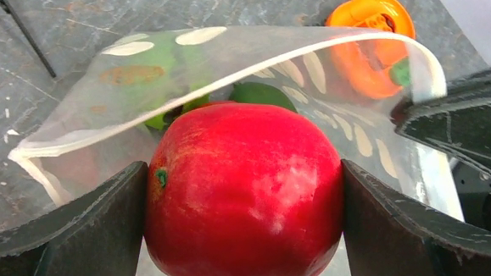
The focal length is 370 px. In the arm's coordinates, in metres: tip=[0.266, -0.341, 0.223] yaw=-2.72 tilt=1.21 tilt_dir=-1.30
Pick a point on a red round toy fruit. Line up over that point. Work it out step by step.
Red round toy fruit: pixel (243, 216)
Where the gripper would land: (243, 170)
Gap right in the picture ≈ -0.013 m
Gap up in the picture ≈ -0.019 m
Picture right, in the arm's axes = (cos(yaw), sin(yaw)) = (cos(-2.72), sin(-2.72)) = (-0.912, -0.409)
Picture up, in the arm's axes = (-sin(yaw), cos(yaw)) = (0.409, -0.912)
Move = gap right × picture right + gap up × picture up = -0.013 × (-0.912, -0.409) + (-0.019) × (0.409, -0.912) = (0.004, 0.023) m
New position = tip + move = (0.266, -0.341) + (0.004, 0.023) = (0.270, -0.318) m
Distance to move = √(0.004² + 0.023²) = 0.023 m
Lined up to begin with (within 0.02 m)? 0.023 ≥ 0.02, so no
